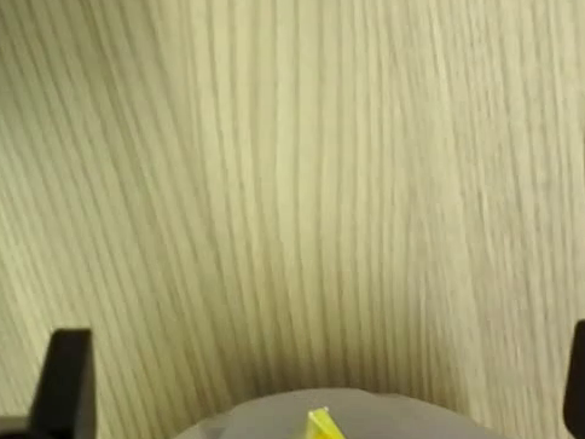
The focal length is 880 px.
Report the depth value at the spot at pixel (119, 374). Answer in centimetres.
~32.5 centimetres

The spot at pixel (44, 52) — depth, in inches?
~11.0 inches

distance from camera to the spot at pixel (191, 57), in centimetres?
~28.8 centimetres

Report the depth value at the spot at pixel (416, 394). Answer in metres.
~0.348 metres

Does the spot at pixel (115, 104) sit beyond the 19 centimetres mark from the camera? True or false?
True

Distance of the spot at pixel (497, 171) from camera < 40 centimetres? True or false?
True

